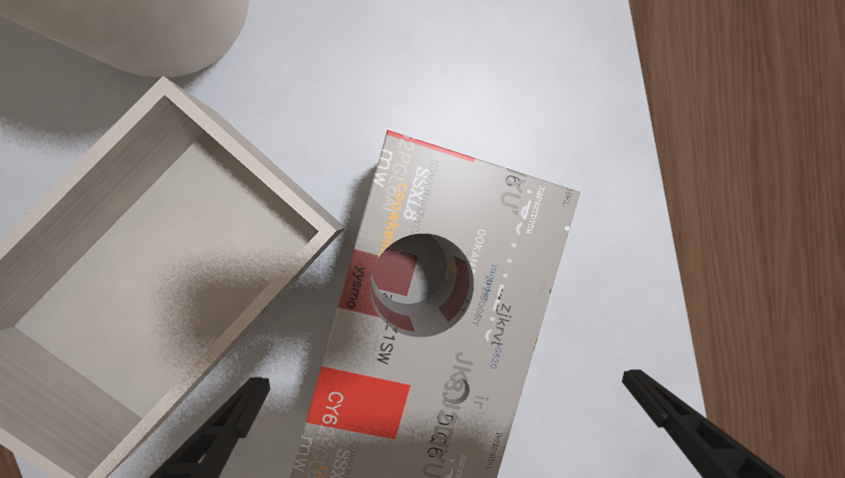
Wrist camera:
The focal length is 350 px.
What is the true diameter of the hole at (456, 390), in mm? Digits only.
10
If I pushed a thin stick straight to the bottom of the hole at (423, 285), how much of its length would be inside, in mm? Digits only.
47
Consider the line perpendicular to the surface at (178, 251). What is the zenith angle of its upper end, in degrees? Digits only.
0
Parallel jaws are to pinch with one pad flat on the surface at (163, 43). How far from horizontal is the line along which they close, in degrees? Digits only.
5
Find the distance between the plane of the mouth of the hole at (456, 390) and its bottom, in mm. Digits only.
3
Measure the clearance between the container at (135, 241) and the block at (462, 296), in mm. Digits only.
8
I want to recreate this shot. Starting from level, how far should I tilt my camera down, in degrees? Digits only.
81
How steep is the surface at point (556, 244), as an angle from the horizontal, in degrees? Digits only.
0
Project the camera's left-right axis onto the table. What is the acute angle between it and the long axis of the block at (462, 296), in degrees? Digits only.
74
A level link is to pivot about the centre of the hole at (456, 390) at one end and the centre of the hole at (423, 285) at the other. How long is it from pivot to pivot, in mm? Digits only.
39
